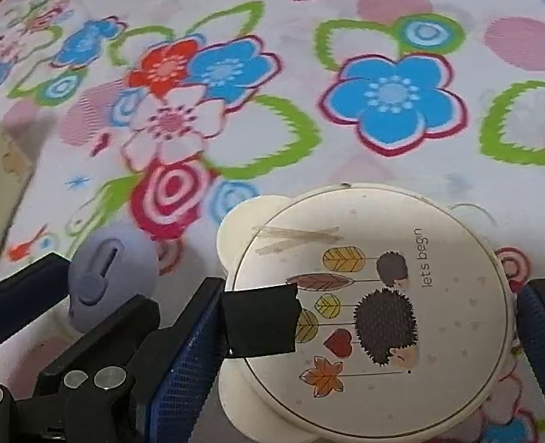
Which one is closer up, point (115, 214) or the round cream plate near (371, 325)?
The round cream plate near (371, 325) is nearer the lens.
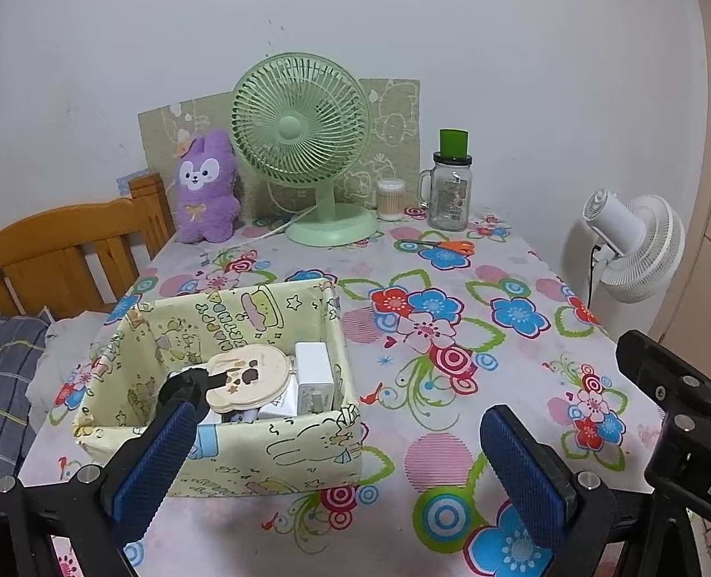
Which one is closer up, the mint-green desk fan near (301, 137) or the flowered desk near (444, 360)?
The flowered desk is nearer the lens.
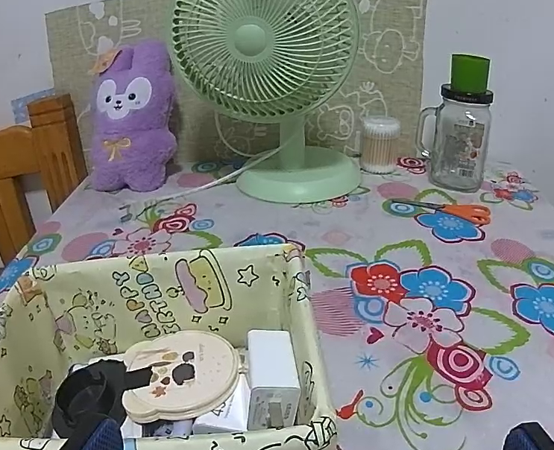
Which one is closer up, the green desk fan near (283, 64) or the white charger block near (274, 378)?
The white charger block is nearer the lens.
